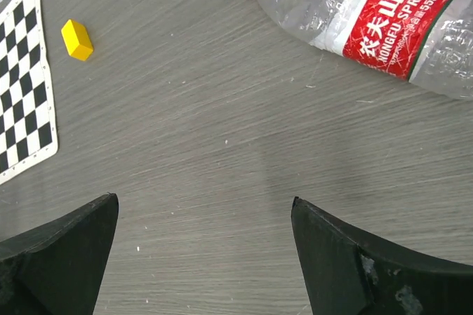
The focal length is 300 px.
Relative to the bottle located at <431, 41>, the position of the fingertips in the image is lower.
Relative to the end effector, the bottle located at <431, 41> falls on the right.
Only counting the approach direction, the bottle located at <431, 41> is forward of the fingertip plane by 9.2 centimeters.
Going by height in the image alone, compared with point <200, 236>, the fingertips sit higher.
